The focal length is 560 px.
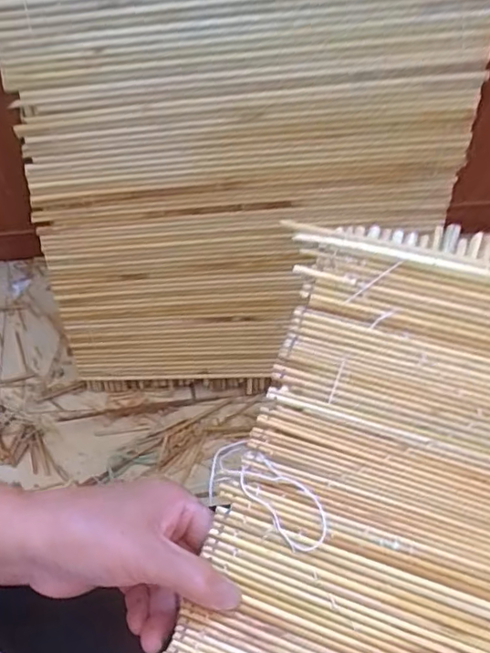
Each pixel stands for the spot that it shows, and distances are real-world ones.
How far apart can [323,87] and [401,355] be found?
0.363m

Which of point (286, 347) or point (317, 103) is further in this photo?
point (317, 103)

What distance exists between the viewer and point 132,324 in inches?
28.78

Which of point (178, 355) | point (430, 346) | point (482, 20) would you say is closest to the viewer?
point (430, 346)

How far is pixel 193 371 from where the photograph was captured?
777 mm

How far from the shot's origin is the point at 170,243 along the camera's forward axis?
26.80 inches

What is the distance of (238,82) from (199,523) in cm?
45.7

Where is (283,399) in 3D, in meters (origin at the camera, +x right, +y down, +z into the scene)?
(0.021, 0.048, 0.341)

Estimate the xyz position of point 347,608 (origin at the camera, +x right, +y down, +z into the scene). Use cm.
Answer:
(5.1, 14.5, 27.1)

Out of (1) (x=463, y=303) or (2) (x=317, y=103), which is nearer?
(1) (x=463, y=303)

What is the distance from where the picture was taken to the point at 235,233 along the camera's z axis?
2.245ft

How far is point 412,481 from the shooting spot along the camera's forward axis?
0.310 metres

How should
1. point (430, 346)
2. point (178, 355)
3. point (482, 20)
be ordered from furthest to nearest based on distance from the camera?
point (178, 355) → point (482, 20) → point (430, 346)

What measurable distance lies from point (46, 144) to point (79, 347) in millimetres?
254

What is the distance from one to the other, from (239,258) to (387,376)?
0.380 metres

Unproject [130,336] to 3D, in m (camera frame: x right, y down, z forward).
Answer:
(-0.156, 0.022, 0.741)

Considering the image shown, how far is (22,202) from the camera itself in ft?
2.505

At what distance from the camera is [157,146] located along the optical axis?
0.625 meters

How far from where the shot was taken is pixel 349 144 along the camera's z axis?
2.153 feet

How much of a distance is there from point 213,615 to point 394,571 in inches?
3.77

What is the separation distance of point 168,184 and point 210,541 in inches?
17.56

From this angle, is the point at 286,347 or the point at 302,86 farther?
the point at 302,86

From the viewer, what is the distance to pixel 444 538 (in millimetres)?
292
